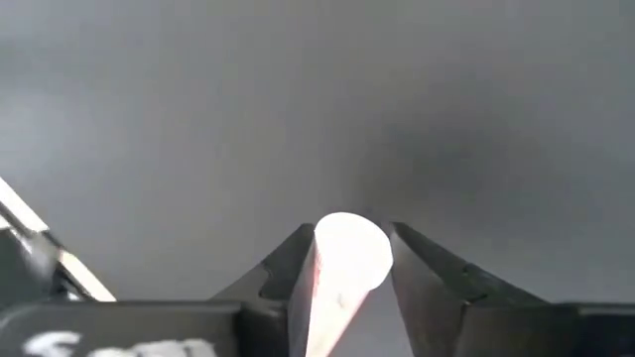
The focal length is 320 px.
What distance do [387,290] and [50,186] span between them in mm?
229

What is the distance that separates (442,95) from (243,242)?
11.1cm

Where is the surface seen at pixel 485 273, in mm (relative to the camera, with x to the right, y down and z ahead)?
(36, 20, 69)

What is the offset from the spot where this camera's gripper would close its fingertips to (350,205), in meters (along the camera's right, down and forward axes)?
(0.003, -0.008, 0.022)

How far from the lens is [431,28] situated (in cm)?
10.4

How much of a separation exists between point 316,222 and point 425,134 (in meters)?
0.058

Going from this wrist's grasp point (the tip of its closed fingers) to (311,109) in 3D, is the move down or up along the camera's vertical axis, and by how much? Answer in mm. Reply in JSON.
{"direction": "up", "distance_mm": 47}

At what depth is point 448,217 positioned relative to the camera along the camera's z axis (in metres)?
0.117

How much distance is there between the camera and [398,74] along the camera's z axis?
4.38 inches

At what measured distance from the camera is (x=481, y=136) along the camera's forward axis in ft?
0.348

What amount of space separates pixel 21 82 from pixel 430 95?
0.793ft

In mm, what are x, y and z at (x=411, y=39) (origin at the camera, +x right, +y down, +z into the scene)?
(31, -47, 107)

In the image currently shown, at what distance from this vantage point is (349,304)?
0.107 meters

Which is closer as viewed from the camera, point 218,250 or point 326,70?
point 326,70

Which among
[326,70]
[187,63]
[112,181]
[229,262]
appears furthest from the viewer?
[112,181]

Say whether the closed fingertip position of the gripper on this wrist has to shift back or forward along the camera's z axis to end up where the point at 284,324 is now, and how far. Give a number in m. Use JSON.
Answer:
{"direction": "back", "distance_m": 0.053}

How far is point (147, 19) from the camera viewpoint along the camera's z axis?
147 mm

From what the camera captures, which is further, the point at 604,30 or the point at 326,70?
the point at 326,70

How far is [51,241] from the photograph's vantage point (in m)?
0.224

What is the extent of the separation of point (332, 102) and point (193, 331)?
101mm

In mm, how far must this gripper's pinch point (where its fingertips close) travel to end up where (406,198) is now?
28

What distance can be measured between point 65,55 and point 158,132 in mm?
74

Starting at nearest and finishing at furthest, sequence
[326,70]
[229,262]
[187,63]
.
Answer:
[326,70]
[187,63]
[229,262]

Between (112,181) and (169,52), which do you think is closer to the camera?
(169,52)

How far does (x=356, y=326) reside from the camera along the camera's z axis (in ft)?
0.474

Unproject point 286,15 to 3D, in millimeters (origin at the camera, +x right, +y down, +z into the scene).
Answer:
(-12, -63, 121)

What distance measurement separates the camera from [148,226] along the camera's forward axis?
7.26 inches
